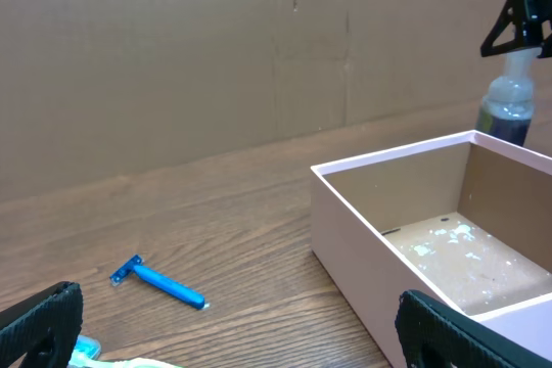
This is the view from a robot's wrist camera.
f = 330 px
The lateral shift required before the jaws line up with the blue razor located at <156, 279> is 3.2 inches left.
Looking down the gripper's axis, the fingertips are behind the blue razor located at <156, 279> by 7.4 inches.
